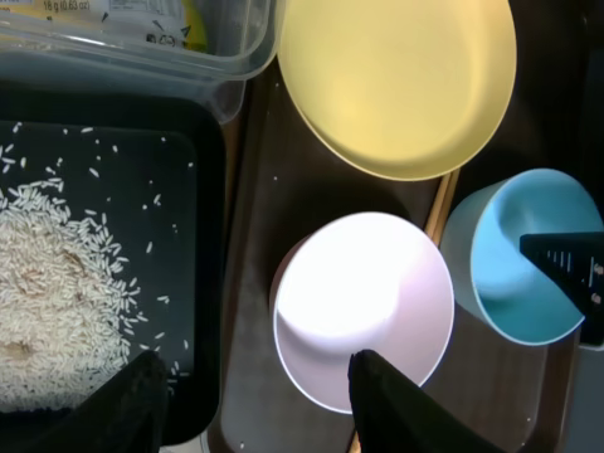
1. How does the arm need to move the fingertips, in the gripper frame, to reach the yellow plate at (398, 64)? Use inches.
4.0 inches right, then 1.9 inches up, then 9.5 inches forward
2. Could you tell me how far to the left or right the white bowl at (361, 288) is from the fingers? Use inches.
3.0 inches right
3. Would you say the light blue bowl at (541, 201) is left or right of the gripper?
right
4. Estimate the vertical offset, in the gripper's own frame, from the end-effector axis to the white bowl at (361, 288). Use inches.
3.7 inches down
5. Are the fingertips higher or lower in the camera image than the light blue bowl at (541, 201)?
lower
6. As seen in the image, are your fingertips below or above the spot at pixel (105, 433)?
above
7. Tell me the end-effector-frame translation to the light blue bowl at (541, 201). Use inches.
8.4 inches right, then 1.7 inches down, then 8.2 inches forward
